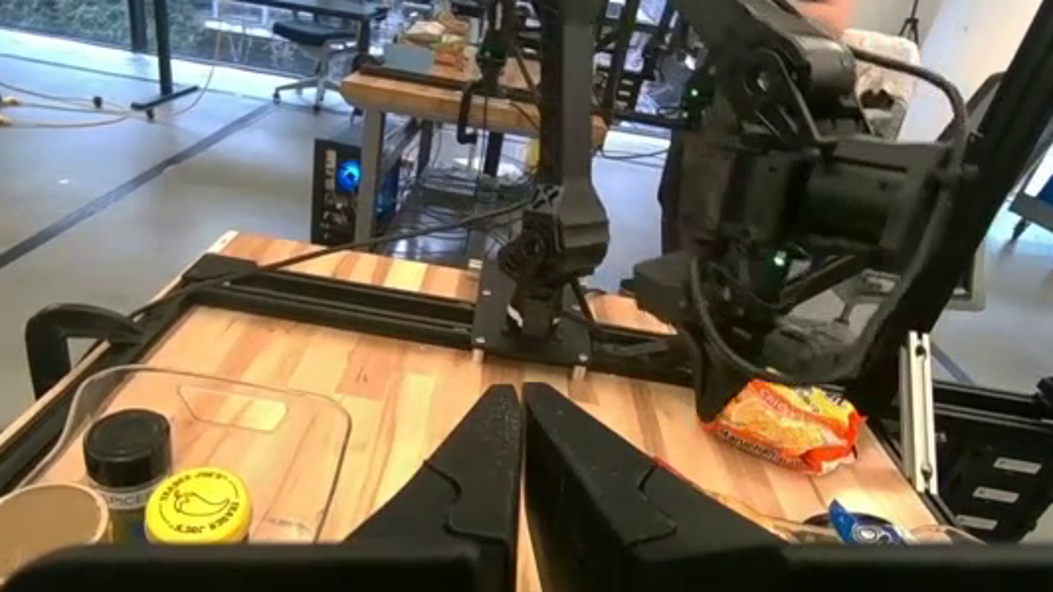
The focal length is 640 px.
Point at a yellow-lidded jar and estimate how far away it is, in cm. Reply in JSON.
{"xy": [196, 509], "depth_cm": 31.0}
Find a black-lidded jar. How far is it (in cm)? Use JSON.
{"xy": [129, 452], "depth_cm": 34.4}
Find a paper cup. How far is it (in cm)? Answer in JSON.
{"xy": [30, 541], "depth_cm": 29.1}
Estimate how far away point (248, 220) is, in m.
2.920
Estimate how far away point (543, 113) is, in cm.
61.1
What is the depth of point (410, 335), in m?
0.684
